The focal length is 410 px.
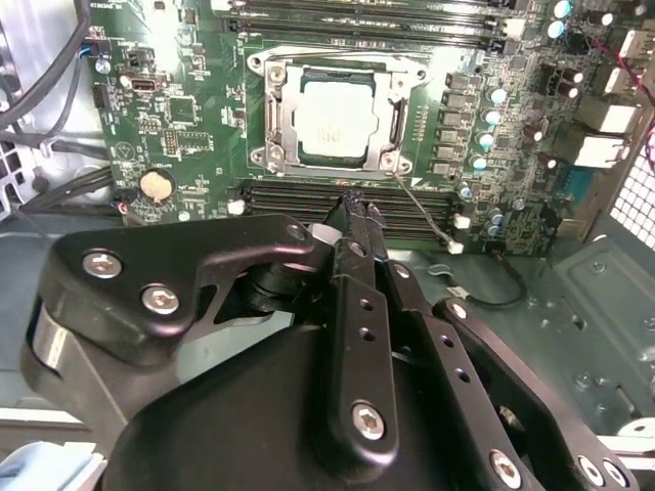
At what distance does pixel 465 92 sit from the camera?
23.5 centimetres

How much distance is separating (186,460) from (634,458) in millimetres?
203

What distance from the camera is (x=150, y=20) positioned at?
0.713ft

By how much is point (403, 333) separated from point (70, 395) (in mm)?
72

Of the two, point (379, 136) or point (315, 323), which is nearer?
point (315, 323)

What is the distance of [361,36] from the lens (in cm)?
21.9

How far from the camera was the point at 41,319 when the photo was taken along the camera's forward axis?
70mm

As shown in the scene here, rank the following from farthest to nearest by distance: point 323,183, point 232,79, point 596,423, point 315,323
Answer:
point 323,183, point 232,79, point 596,423, point 315,323

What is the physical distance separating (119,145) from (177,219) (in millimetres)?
60

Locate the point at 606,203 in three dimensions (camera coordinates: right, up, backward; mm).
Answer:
(166, 24, -237)

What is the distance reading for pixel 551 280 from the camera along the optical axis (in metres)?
0.24

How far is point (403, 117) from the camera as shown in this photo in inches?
9.41

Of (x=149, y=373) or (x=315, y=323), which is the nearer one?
(x=149, y=373)

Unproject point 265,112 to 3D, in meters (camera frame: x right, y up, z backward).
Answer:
(-0.035, 0.078, -0.240)

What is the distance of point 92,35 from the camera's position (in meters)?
0.22

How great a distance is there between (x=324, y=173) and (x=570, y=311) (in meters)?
0.16

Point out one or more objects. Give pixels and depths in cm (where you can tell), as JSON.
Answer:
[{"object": "thin wire lever", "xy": [428, 218]}, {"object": "silvery cpu cover", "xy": [274, 107], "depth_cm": 23.6}]

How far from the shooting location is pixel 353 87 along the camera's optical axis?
8.95 inches
